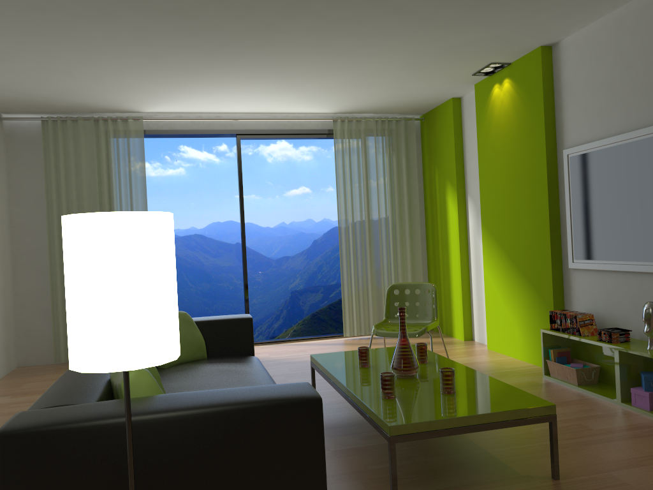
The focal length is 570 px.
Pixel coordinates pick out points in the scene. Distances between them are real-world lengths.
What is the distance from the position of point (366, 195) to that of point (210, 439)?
16.6 ft

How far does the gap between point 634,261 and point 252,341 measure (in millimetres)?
2706

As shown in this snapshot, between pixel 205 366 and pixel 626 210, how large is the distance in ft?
9.83

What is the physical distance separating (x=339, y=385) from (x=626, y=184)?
238 cm

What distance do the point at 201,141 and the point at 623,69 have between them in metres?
9.87

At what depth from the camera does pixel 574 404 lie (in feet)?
12.1

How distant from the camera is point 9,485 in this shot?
5.53 ft

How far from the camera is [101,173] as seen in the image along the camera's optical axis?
600cm

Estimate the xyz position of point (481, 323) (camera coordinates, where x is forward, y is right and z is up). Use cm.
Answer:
(595, 163, -83)

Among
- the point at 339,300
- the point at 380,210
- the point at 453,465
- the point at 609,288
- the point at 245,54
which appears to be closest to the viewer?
the point at 453,465

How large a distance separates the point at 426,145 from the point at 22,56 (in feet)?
14.3

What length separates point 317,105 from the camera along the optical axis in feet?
20.2

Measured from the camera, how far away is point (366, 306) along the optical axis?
263 inches

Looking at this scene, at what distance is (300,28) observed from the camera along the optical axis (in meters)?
3.93

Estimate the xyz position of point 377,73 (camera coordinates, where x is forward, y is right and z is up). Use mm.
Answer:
(5071, 460, 1541)

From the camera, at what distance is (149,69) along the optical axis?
4662mm

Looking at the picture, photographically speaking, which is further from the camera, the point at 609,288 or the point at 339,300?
the point at 339,300

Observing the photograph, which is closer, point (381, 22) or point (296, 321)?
point (381, 22)

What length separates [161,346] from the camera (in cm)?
146

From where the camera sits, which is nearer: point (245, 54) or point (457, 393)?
point (457, 393)

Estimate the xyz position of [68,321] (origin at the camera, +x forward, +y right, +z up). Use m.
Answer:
(1.45, -0.66, -0.19)

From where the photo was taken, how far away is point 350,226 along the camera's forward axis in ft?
21.8

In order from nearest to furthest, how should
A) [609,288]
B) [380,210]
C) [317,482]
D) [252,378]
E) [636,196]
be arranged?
[317,482] < [252,378] < [636,196] < [609,288] < [380,210]
